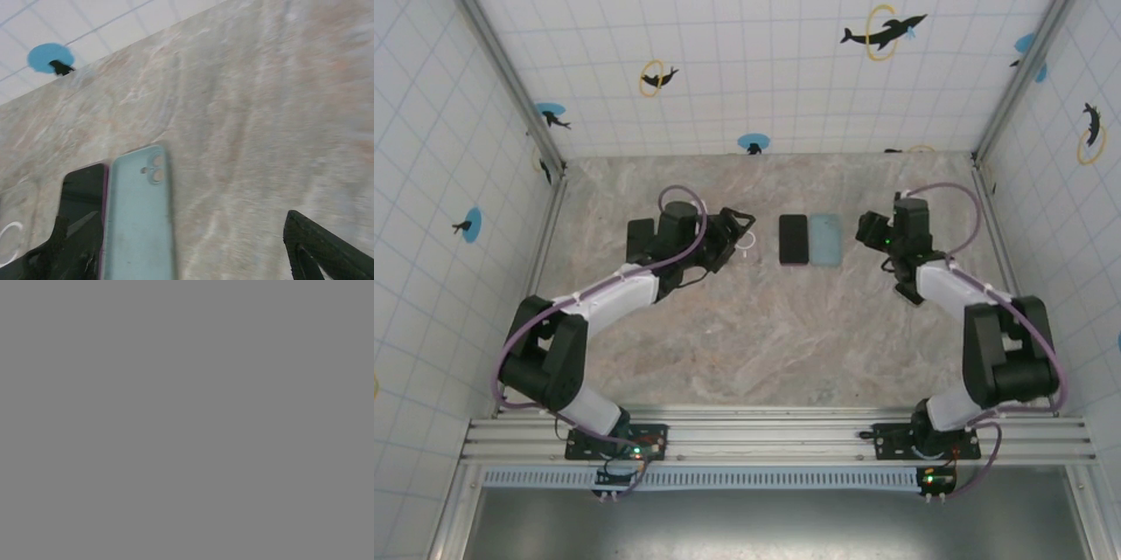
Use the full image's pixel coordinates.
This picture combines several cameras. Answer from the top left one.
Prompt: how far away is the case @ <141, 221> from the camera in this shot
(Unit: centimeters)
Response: 23.6

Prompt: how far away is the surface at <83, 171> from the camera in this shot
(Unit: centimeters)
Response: 28.4

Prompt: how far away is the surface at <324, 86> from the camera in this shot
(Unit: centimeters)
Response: 22.6

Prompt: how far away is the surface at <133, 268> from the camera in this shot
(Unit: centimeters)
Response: 21.8

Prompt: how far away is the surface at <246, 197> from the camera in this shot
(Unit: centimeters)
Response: 20.8

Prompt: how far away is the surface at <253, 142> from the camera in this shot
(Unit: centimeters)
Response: 22.8

